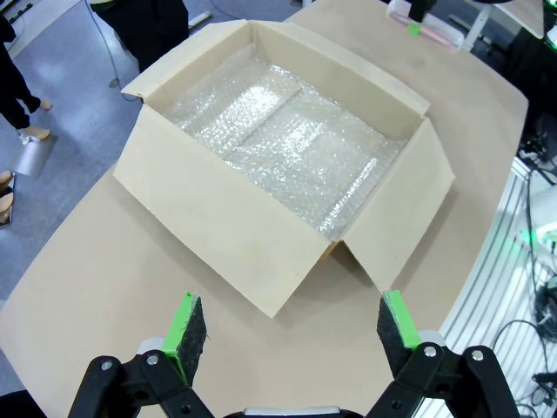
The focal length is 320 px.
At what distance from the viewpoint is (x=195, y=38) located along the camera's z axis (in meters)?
0.52

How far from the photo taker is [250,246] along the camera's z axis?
39.5 cm

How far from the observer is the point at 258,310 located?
1.408 feet

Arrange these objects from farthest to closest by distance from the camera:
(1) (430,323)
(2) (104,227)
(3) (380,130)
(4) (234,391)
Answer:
(3) (380,130), (2) (104,227), (1) (430,323), (4) (234,391)

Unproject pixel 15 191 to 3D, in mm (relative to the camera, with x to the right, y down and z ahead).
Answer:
(-1562, -135, 1403)

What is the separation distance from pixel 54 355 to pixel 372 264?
512 mm

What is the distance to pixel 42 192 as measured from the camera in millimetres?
1411

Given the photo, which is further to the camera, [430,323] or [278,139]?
[278,139]

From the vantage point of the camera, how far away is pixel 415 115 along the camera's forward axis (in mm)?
448

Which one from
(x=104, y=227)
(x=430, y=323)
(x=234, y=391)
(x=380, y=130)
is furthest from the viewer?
(x=380, y=130)

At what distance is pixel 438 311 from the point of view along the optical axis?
1.413 feet

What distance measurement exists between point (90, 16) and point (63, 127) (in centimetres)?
126.2

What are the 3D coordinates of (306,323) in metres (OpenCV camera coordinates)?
(0.040, 0.154, 0.425)

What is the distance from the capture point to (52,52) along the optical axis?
1.83m

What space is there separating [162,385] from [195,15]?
2469 millimetres

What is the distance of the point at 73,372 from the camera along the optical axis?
37.8cm

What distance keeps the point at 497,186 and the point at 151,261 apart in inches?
24.92

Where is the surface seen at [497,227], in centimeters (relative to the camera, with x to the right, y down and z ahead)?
(52.5, 3.3, 62.9)

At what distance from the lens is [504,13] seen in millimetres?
2055

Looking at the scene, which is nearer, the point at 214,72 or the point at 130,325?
the point at 130,325

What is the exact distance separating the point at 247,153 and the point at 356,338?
0.33 meters

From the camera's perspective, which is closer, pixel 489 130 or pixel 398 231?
pixel 398 231

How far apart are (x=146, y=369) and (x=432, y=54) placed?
2.648ft
